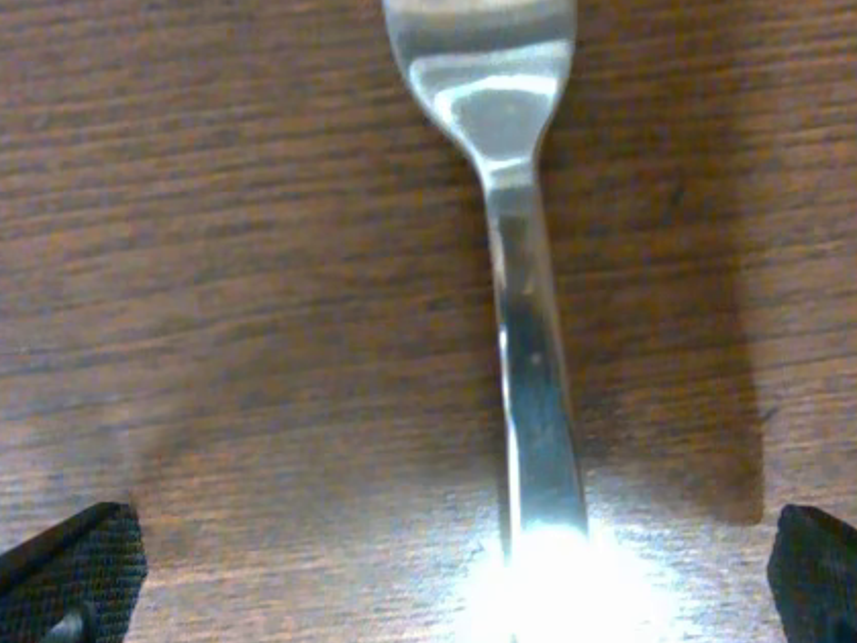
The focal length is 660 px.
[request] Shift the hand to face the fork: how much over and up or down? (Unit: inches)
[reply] right: 0, up: 3
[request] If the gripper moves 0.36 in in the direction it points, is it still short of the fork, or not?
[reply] Yes.
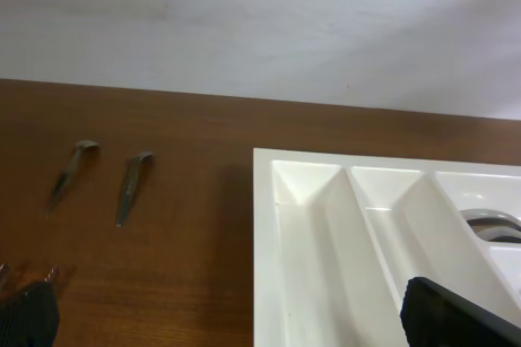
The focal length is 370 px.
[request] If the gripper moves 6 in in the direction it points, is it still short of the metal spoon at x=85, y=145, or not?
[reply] Yes.
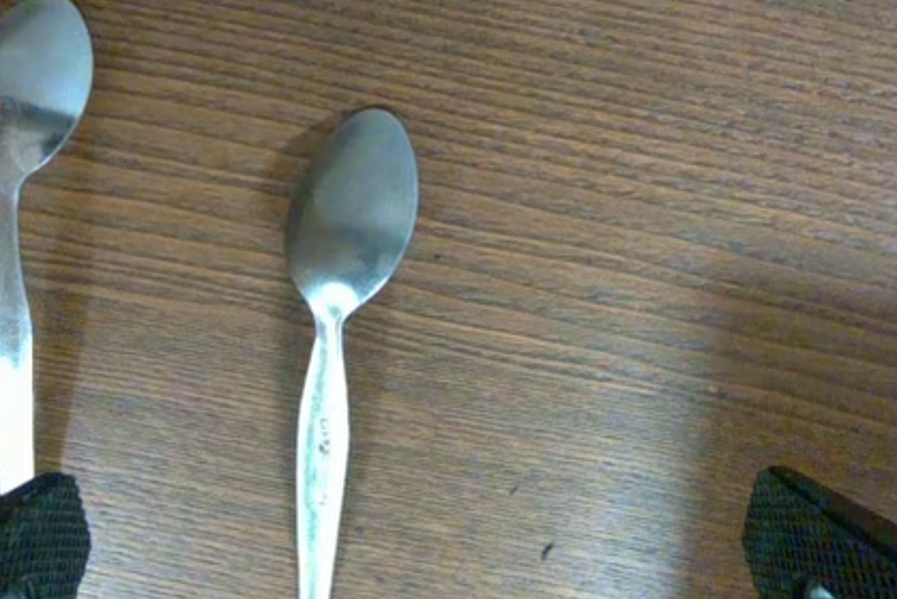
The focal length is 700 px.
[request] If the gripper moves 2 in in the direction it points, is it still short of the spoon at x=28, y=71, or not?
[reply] Yes.
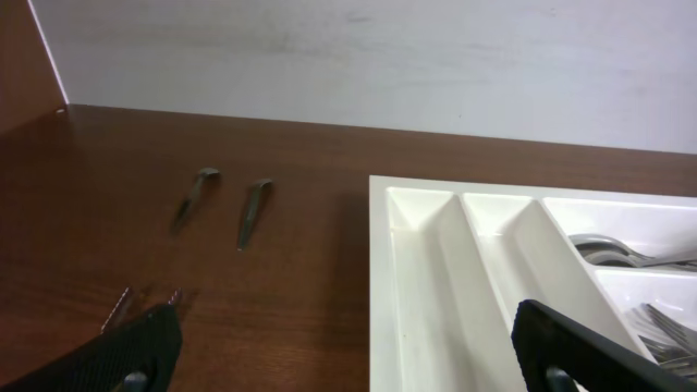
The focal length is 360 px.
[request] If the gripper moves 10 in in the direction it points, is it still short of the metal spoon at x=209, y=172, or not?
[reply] Yes.
